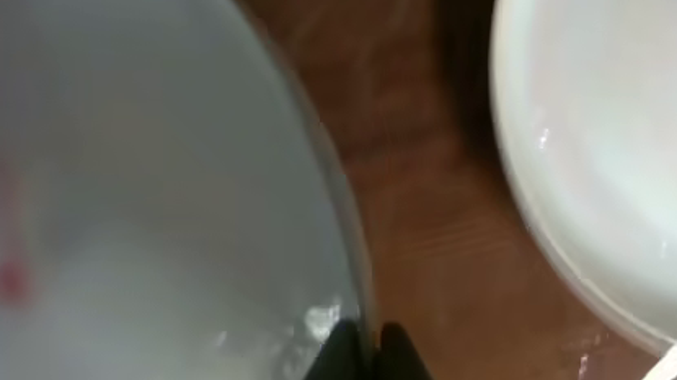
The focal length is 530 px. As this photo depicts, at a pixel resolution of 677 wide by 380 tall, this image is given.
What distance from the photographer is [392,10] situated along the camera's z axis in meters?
0.165

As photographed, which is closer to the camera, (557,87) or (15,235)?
(557,87)

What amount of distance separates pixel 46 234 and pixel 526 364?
16.6 cm

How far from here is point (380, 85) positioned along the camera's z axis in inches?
6.67

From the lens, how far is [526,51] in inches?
5.92

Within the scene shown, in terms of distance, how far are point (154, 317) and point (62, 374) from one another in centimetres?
3.9

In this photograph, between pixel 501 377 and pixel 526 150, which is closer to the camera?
pixel 526 150

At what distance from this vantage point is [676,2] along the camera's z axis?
148 mm

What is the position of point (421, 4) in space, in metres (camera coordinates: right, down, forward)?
(0.027, -0.059, 0.163)

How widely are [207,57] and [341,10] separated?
4.5 centimetres

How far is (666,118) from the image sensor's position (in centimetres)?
15.5

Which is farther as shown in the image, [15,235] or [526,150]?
[15,235]

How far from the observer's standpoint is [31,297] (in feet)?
0.596

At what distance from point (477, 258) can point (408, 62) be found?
0.069 meters

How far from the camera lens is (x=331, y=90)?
0.558ft

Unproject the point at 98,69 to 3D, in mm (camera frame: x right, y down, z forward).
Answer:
(-72, -37, 162)

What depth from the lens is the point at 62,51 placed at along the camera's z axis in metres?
0.162

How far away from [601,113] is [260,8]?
0.366 ft

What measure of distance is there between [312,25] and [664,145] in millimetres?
117

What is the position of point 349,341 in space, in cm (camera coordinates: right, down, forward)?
(0.2, 2.4, 8.4)

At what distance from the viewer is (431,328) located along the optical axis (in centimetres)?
18.4
